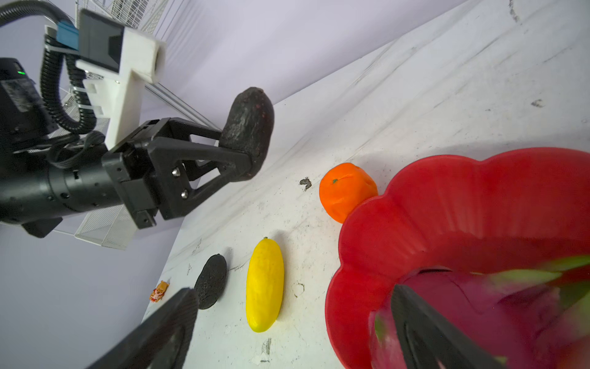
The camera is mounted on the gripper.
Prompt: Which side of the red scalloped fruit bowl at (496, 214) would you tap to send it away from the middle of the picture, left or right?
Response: left

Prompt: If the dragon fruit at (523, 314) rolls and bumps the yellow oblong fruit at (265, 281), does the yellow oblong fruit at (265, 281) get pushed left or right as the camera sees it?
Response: left

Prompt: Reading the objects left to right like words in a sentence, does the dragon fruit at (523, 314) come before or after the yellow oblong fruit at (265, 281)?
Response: after

